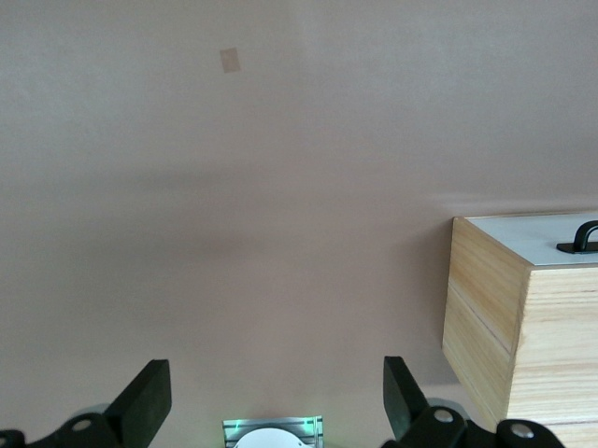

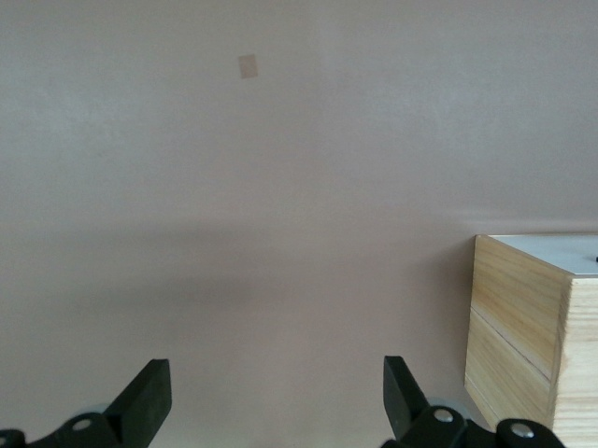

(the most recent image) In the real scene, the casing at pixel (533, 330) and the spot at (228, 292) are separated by 40.7 cm, point to point.
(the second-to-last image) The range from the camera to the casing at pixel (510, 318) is 41.7 cm.
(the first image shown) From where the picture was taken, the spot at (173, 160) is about 54.3 cm away.
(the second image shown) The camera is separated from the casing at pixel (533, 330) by 39.3 cm.
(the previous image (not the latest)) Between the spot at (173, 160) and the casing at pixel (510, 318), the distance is 49.9 cm.
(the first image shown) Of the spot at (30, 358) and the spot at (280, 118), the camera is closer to the spot at (280, 118).
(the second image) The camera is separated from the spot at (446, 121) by 50.9 cm.
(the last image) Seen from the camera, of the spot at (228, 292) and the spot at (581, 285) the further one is the spot at (228, 292).
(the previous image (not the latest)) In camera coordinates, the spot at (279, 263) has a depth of 60.0 cm.
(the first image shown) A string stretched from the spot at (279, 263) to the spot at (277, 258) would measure 1.1 cm.
